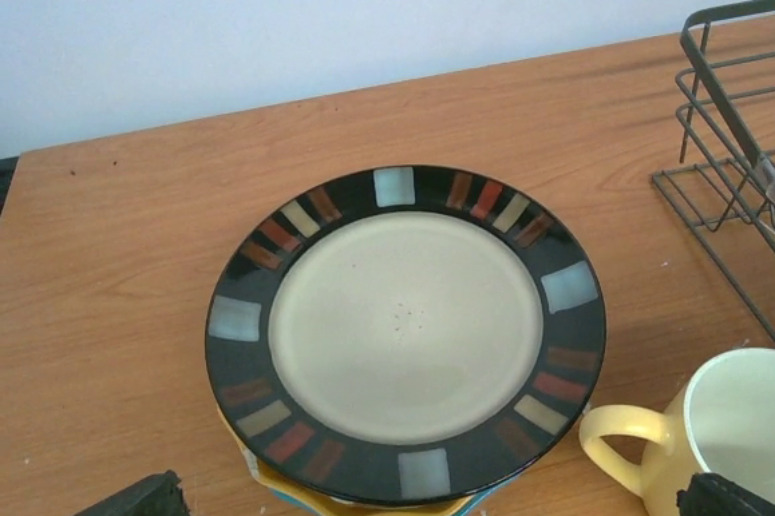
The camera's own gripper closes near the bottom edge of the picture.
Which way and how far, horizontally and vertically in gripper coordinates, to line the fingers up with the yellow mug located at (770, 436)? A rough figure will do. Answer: Right 172 mm and down 94 mm.
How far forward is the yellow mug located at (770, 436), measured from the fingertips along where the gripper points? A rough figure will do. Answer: Approx. 143 mm.
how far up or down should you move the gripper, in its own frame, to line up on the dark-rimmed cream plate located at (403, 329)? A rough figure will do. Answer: Down 65 mm.
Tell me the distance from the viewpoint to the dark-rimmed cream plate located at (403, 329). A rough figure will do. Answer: Approx. 308 mm.
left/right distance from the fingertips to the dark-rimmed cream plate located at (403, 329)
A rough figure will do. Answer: Left 16 mm.
